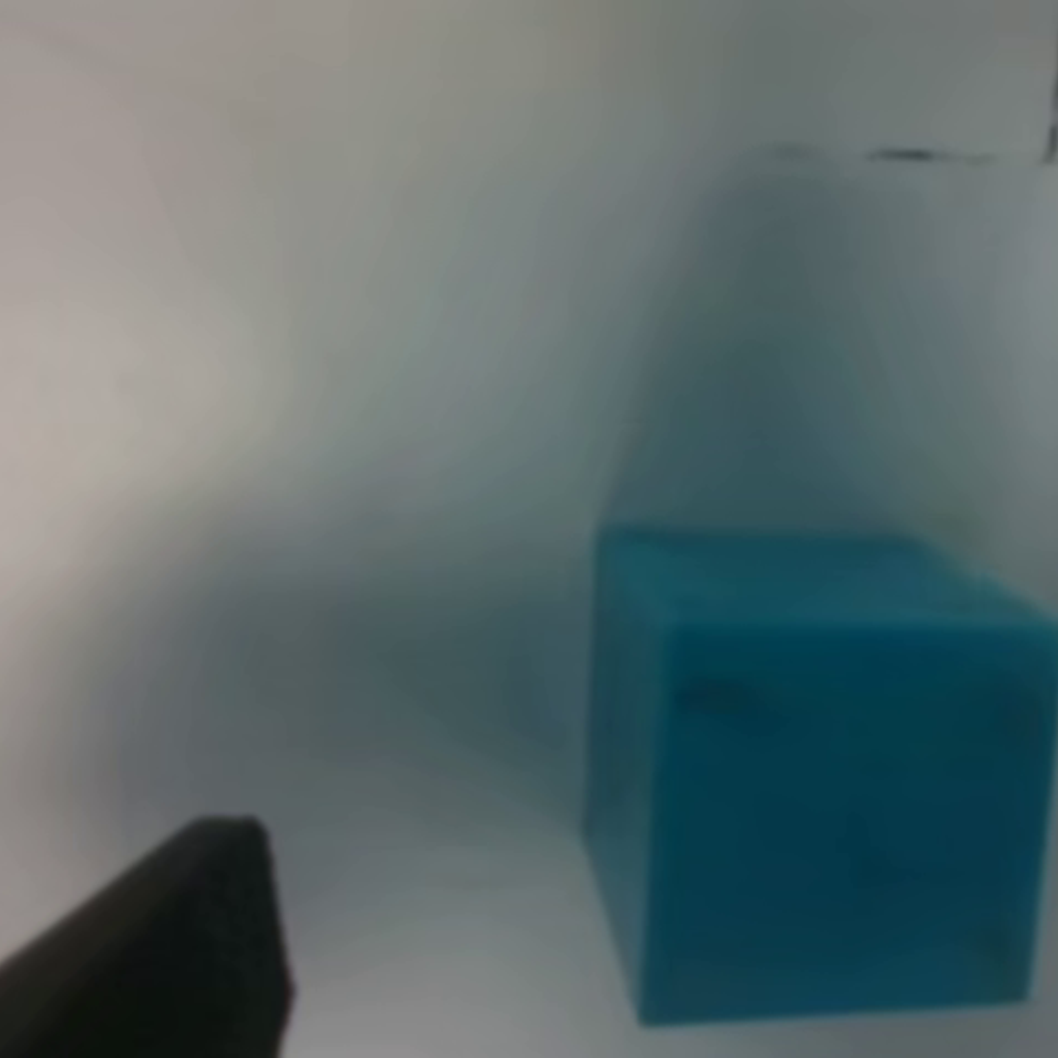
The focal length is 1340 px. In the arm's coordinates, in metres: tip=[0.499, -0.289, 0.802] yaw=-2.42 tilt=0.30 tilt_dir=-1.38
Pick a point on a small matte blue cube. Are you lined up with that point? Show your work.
Small matte blue cube: pixel (829, 772)
Going straight down, the gripper lands at: (724, 853)
Offset right in the image ≈ 0.010 m
Offset up in the image ≈ 0.007 m
Image right, in the arm's axes = (cos(yaw), sin(yaw)) = (cos(-2.42), sin(-2.42)) = (-0.751, -0.661)
Image up, in the arm's axes = (-sin(yaw), cos(yaw)) = (0.661, -0.751)
Move = offset right × image right + offset up × image up = 0.010 × (-0.751, -0.661) + 0.007 × (0.661, -0.751) = (-0.003, -0.012) m
Target = tip + move = (0.499, -0.289) + (-0.003, -0.012) = (0.496, -0.301) m
Distance to move = √((-0.003)² + (-0.012)²) = 0.012 m
Lined up (within 0.02 m)? 0.012 < 0.02, so yes
